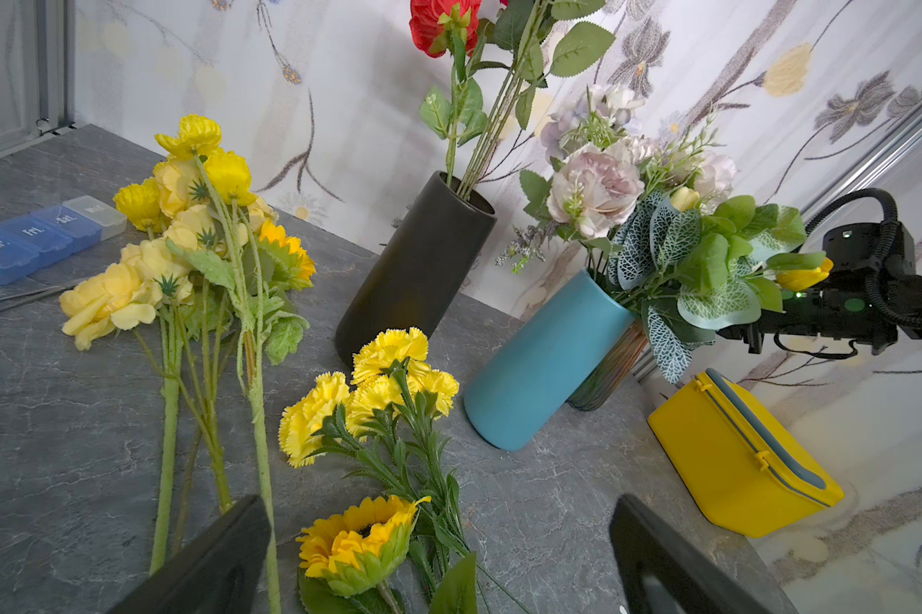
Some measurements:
Which direction in the camera image, right or left, would you advise sending the gripper so it ends up farther from the teal vase at (534, 373)?
=> Left
A time-of-flight sensor at the camera times light round trips. Which gives the longer round trip: the teal vase at (534, 373) or the sunflower at (354, 547)?
=> The teal vase
Trading the positions of the sunflower at (354, 547) and the teal vase at (534, 373), which of them, the sunflower at (354, 547) or the teal vase at (534, 373), moves to the right?
=> The sunflower
Which has less clearance from the photo's bottom edge, the teal vase at (534, 373) or the sunflower at (354, 547)?
=> The sunflower
Pulled directly away from the camera, would the sunflower at (354, 547) lead the way ahead of the teal vase at (534, 373)?
=> No
After rotating the image 180 degrees, would the teal vase at (534, 373) be shown lower than the sunflower at (354, 547)?
=> Yes
